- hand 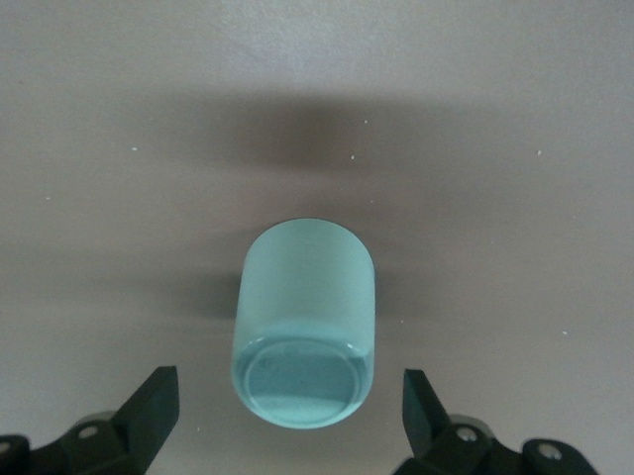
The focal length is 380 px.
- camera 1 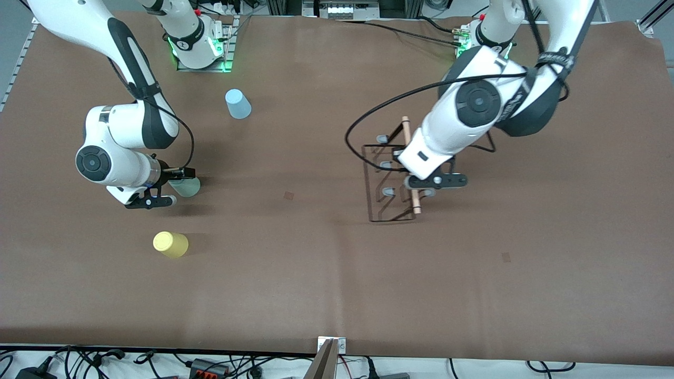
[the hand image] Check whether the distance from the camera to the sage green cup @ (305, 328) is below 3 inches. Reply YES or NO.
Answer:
NO
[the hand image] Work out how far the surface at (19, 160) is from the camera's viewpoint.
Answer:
I'd say 7.7 inches.
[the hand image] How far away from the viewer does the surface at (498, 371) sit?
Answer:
It's 9.8 inches away.
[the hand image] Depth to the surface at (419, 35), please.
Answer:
It's roughly 6.7 inches from the lens.
